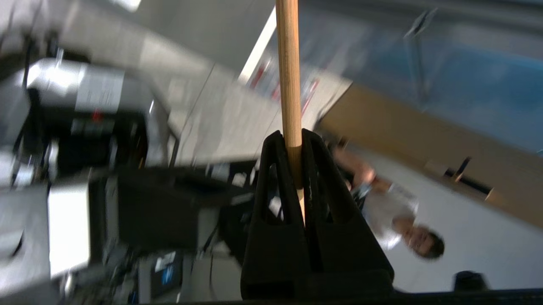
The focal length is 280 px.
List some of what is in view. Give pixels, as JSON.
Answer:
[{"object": "chopsticks", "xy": [288, 76]}]

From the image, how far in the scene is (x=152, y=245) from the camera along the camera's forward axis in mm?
409
